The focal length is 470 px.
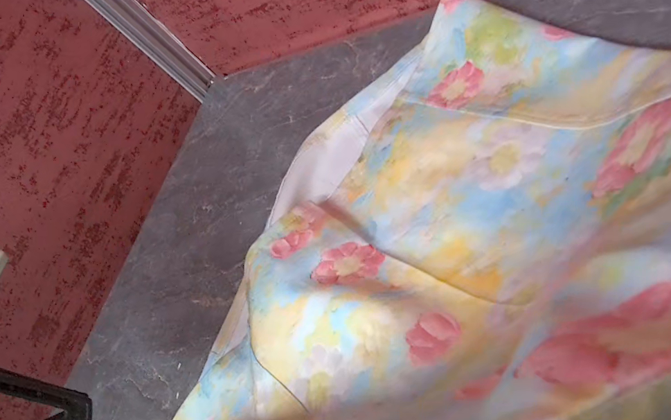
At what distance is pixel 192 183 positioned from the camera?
2.044ft

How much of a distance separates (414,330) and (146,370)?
1.112 feet

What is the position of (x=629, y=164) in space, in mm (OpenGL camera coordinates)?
(152, 20, -250)

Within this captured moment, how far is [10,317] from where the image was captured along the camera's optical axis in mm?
597

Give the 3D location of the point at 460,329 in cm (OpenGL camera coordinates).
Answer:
(7.1, -6.4, -25.9)

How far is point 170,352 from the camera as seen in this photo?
1.525 ft

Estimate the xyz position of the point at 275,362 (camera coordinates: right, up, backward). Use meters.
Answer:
(-0.043, -0.102, -0.319)

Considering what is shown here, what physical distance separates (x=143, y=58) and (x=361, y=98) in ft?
1.453

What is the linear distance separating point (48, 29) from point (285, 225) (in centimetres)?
47.6

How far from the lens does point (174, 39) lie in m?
0.733

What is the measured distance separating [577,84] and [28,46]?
25.38 inches

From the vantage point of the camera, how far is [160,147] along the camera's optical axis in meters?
0.750

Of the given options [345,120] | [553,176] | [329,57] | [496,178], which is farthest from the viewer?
[329,57]

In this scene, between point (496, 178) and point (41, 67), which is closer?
point (496, 178)

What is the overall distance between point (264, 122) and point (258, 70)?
11.3cm

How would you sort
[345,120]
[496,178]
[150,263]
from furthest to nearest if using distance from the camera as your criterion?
[150,263]
[345,120]
[496,178]

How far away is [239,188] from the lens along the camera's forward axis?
53.4 cm

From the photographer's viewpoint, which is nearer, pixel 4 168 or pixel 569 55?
pixel 569 55

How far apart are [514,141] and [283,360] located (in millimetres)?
208

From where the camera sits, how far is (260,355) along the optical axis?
333 millimetres

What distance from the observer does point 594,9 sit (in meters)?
0.344

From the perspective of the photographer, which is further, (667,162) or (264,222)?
(264,222)

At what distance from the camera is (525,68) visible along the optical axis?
0.345m
